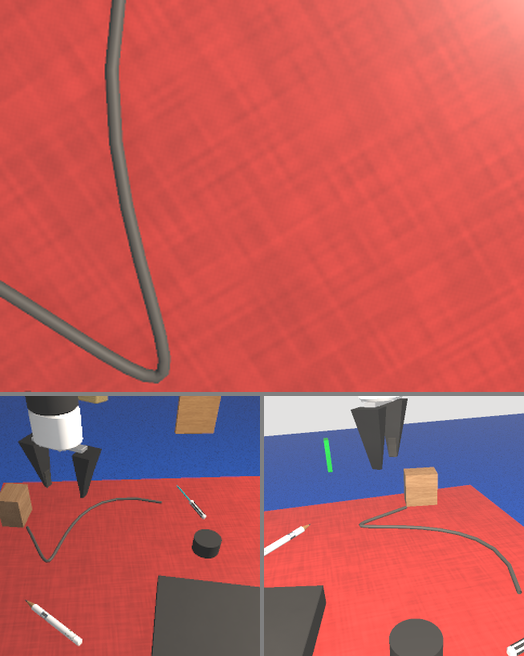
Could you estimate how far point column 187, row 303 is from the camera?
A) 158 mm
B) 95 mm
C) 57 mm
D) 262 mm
D
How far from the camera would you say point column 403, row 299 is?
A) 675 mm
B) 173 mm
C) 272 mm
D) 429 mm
C
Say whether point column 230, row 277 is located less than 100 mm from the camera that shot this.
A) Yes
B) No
B
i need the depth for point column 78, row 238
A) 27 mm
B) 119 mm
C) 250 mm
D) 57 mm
C
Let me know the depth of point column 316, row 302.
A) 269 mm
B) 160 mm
A
